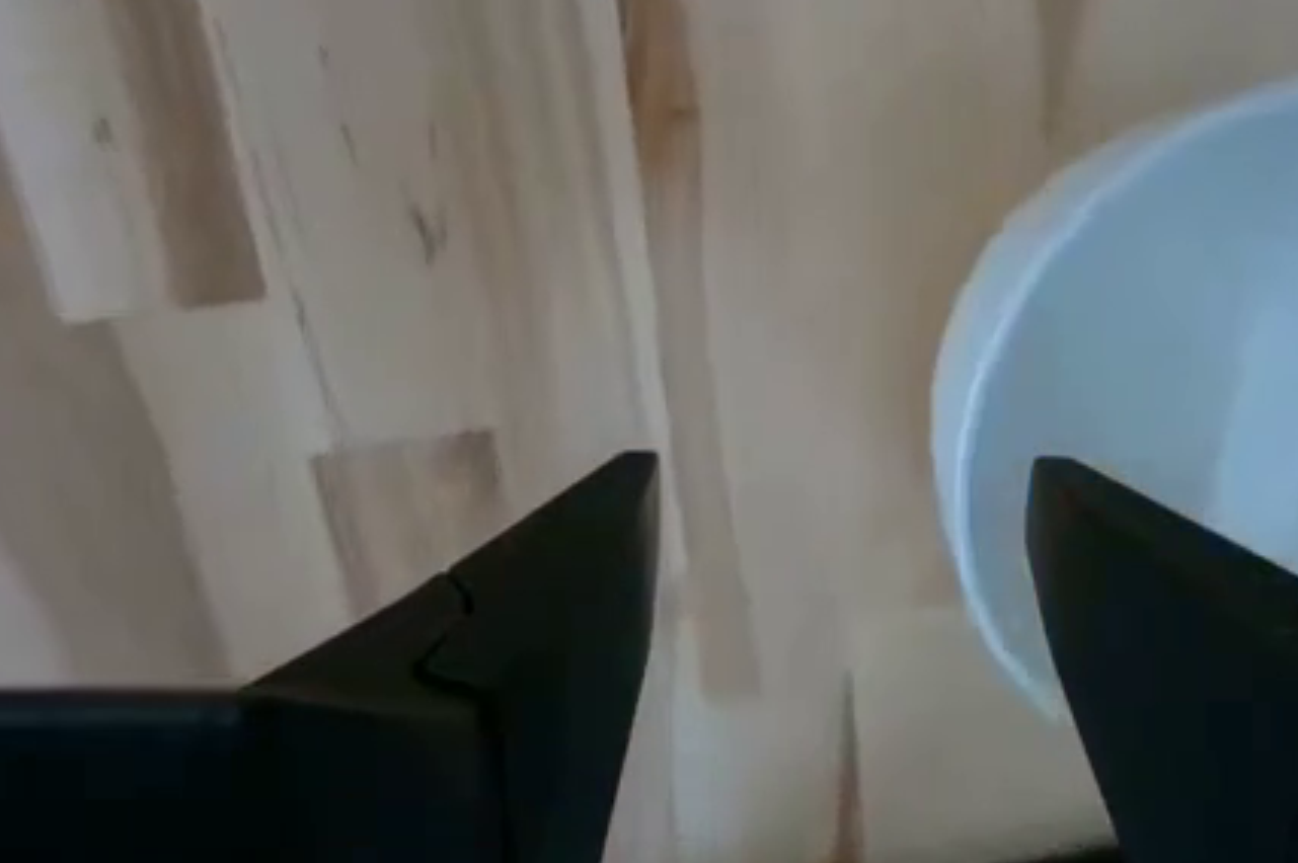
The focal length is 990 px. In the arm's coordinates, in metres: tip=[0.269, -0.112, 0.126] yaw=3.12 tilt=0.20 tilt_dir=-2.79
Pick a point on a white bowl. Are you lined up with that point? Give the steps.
White bowl: pixel (1284, 320)
Where the gripper would land: (709, 255)
Offset right in the image ≈ 0.148 m
Offset up in the image ≈ -0.019 m
Image right, in the arm's axes = (cos(yaw), sin(yaw)) = (cos(3.12), sin(3.12)) = (-1.000, 0.022)
Image up, in the arm's axes = (-sin(yaw), cos(yaw)) = (-0.022, -1.000)
Move = offset right × image right + offset up × image up = 0.148 × (-1.000, 0.022) + (-0.019) × (-0.022, -1.000) = (-0.148, 0.022) m
New position = tip + move = (0.269, -0.112) + (-0.148, 0.022) = (0.121, -0.090) m
Distance to move = √((-0.148)² + 0.022²) = 0.150 m
Lined up (within 0.02 m)? 0.150 ≥ 0.02, so no
